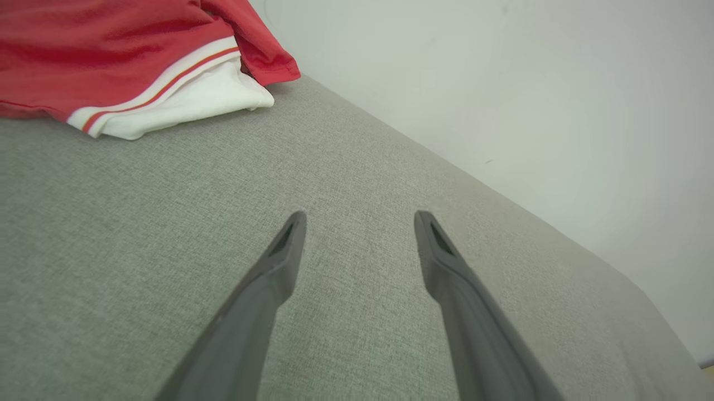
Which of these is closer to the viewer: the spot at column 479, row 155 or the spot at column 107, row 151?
the spot at column 107, row 151
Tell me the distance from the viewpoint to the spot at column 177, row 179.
about 172 millimetres
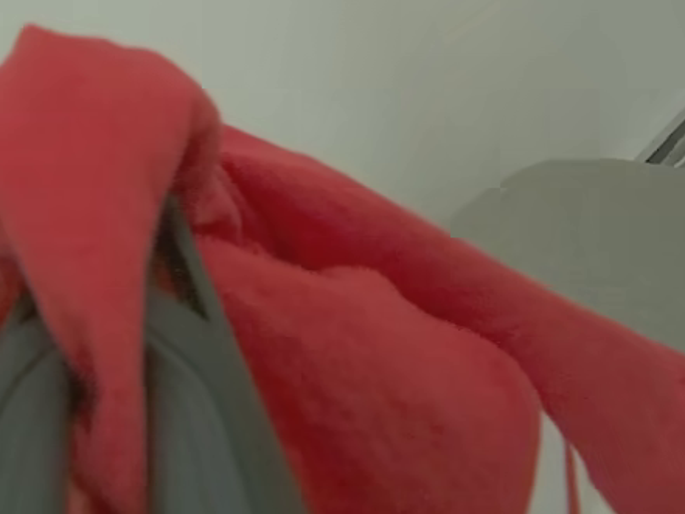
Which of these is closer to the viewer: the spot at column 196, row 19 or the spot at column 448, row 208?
the spot at column 196, row 19
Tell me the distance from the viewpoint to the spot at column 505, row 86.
about 833 millimetres
